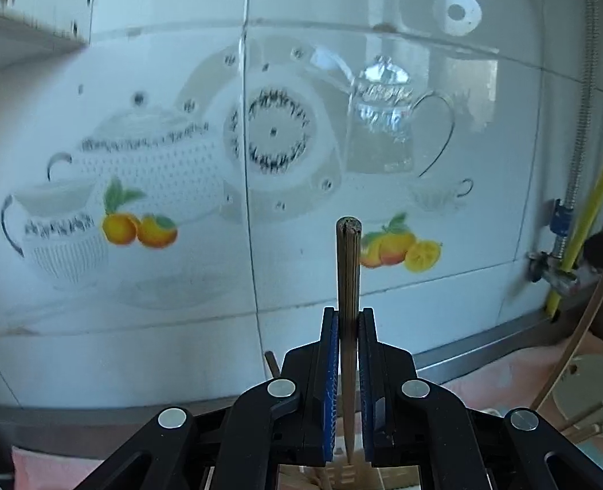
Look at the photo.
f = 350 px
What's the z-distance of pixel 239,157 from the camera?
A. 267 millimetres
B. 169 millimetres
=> A. 267 millimetres
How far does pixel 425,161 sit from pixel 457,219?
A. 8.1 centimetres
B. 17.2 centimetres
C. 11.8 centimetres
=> A. 8.1 centimetres
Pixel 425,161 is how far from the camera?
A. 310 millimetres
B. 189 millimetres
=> A. 310 millimetres
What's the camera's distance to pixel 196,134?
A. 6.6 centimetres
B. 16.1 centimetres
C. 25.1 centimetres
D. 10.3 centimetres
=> C. 25.1 centimetres
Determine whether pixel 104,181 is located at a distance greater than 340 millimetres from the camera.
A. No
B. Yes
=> A. No
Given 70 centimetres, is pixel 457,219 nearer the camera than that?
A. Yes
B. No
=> A. Yes
